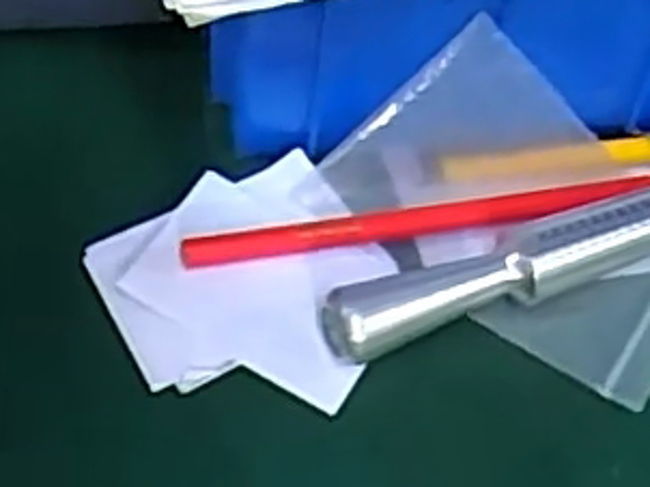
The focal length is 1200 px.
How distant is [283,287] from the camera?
361 millimetres

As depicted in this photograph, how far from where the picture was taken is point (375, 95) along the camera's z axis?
0.364 m

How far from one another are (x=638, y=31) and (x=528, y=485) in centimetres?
14.3

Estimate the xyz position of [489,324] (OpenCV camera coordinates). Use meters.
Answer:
(0.049, 0.024, 0.361)

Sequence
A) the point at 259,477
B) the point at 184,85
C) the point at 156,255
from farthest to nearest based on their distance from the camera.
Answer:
the point at 184,85 → the point at 156,255 → the point at 259,477

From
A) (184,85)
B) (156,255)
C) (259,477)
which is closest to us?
(259,477)

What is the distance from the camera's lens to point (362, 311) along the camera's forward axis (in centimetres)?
33.9

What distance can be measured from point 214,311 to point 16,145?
97 mm

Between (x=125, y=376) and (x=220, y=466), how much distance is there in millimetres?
41

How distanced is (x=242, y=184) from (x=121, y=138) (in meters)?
0.048

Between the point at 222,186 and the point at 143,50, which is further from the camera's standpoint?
the point at 143,50

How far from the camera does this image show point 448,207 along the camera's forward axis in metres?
0.377

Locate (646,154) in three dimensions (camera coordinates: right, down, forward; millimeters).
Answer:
(107, -30, 397)

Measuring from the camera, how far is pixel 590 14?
35.5 cm

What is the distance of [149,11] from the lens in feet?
1.365

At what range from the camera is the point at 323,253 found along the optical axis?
0.366m

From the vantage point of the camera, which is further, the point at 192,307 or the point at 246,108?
the point at 246,108

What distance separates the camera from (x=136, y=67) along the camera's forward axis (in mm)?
412

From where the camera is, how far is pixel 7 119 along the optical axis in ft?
1.320

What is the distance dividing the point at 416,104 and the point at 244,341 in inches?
3.45

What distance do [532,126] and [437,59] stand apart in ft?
0.149

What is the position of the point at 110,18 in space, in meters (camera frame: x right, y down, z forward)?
(-0.075, -0.079, 0.417)
